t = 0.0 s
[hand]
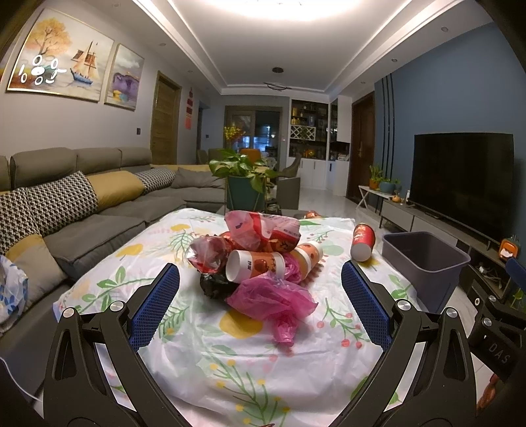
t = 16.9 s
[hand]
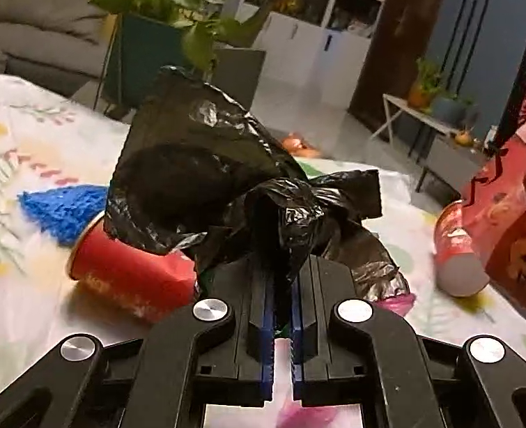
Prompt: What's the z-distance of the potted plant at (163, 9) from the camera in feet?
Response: Roughly 1.9 ft

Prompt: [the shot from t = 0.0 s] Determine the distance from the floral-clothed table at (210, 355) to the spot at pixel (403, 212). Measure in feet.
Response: Roughly 7.5 ft

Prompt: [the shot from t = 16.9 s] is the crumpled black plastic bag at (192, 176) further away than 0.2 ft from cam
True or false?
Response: True

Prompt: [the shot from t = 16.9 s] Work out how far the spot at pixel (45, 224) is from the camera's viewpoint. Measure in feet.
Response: Roughly 1.0 ft

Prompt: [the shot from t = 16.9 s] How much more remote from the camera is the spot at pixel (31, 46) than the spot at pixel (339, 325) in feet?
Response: Roughly 4.4 ft

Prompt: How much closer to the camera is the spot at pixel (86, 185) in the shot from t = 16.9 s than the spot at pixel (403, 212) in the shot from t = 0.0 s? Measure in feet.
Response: 4.7 ft

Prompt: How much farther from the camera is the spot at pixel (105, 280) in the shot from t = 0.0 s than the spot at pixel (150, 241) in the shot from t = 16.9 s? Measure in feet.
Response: 0.6 ft

